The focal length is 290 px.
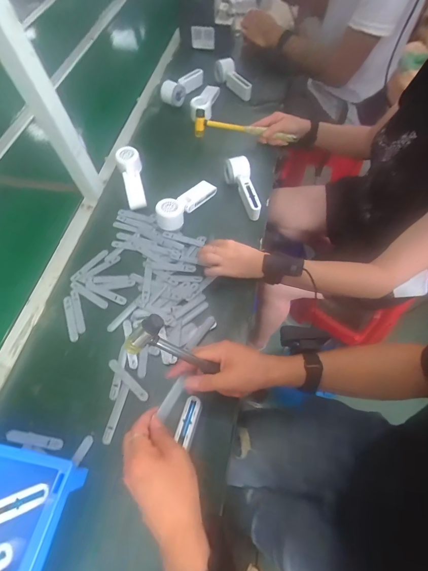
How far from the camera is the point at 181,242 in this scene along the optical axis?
2.076 ft

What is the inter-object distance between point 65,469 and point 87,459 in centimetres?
9.4

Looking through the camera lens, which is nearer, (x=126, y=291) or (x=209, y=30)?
(x=126, y=291)

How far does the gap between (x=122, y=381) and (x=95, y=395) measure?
0.06 meters

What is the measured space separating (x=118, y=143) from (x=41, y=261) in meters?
0.68

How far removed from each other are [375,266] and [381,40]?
66.9cm

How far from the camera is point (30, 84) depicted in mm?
492

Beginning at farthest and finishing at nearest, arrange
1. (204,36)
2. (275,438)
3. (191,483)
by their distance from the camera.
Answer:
1. (204,36)
2. (275,438)
3. (191,483)

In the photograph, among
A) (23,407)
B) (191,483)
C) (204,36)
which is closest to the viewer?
(191,483)

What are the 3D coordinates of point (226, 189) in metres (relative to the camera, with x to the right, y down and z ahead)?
(0.033, -0.244, 0.747)

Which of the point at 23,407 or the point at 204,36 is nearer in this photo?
the point at 23,407

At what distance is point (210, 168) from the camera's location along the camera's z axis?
1.10 meters

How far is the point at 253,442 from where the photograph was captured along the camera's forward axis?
0.56 metres

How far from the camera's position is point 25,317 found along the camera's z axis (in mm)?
585

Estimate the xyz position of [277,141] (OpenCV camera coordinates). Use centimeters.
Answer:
(16.7, -38.1, 77.9)

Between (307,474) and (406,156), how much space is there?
63.8 centimetres

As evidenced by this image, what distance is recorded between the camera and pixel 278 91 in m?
1.04

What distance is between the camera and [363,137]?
78.1 centimetres

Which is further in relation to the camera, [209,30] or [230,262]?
[209,30]

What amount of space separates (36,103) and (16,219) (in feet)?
1.70

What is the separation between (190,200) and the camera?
2.160 ft

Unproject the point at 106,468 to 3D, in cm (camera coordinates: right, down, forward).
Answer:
(-17.4, 29.8, 47.7)

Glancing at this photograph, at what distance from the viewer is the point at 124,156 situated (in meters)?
0.71
